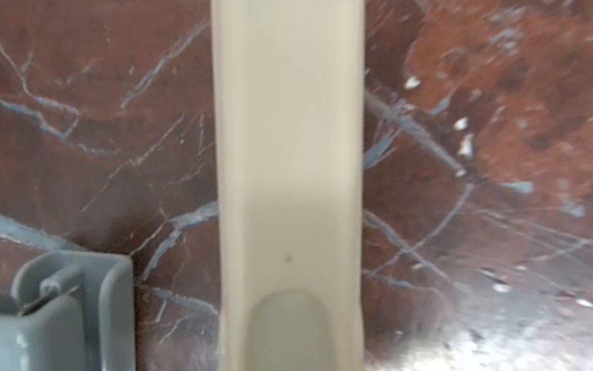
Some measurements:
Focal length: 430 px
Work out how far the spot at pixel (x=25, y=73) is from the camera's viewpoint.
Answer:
0.116 metres
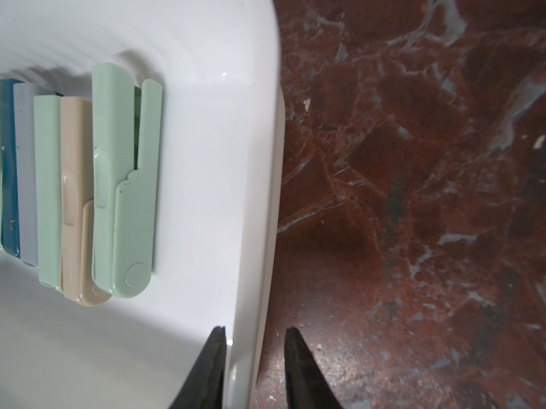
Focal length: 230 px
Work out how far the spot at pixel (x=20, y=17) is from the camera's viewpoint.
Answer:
0.118 metres
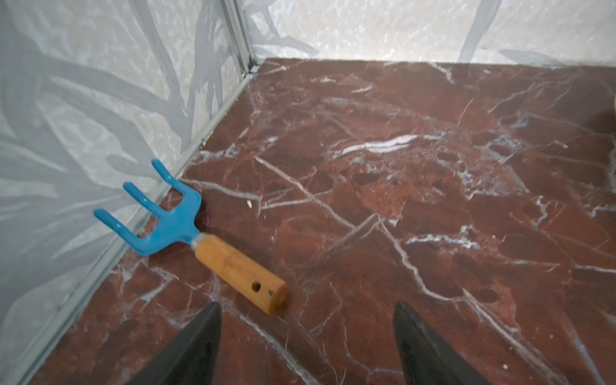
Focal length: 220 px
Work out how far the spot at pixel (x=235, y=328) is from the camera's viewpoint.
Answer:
0.157 metres
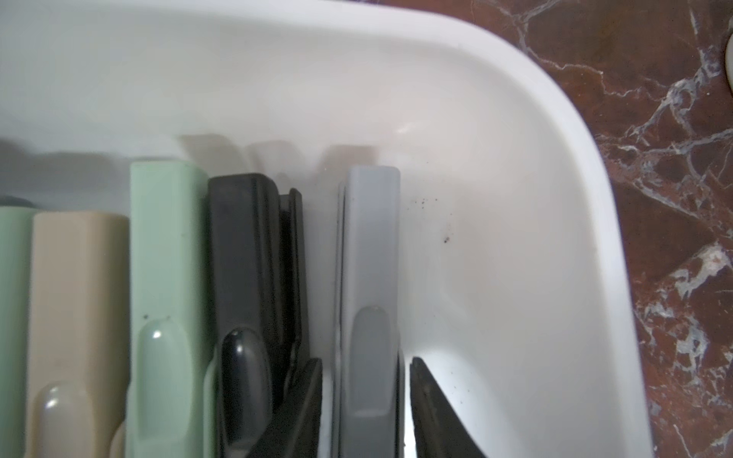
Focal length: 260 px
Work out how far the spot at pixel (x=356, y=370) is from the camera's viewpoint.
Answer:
0.087 metres
